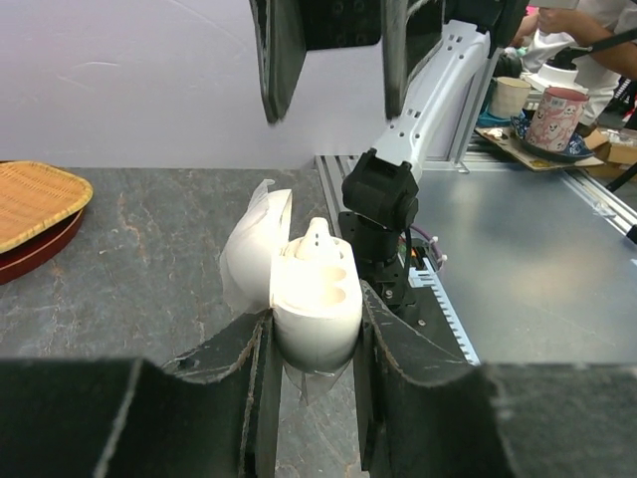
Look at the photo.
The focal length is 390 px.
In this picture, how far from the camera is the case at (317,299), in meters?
0.101 meters
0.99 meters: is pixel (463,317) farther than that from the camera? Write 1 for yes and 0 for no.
0
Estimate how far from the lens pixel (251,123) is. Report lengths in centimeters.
72.0 centimeters
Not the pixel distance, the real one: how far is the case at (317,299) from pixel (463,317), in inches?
17.0 inches
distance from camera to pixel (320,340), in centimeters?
9.7 centimeters
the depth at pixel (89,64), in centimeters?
62.3 centimeters
